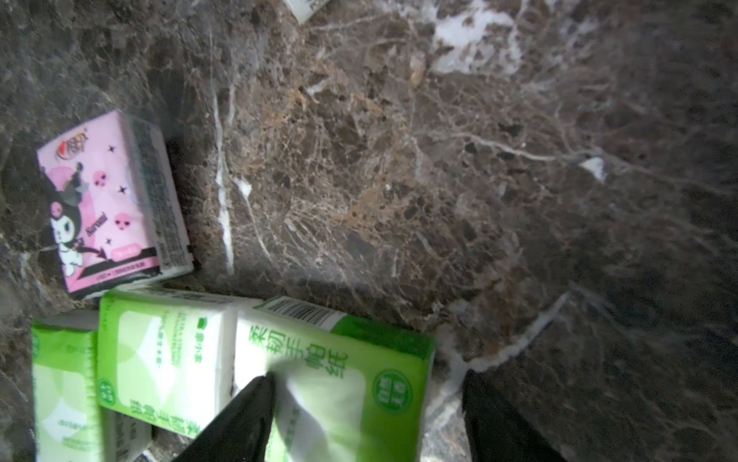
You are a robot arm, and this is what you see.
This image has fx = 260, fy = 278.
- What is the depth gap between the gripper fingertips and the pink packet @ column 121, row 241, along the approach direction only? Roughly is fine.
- The pink packet @ column 121, row 241 is 4 cm ahead.
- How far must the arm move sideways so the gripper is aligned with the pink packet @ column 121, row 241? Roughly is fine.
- 11 cm to the left, roughly.
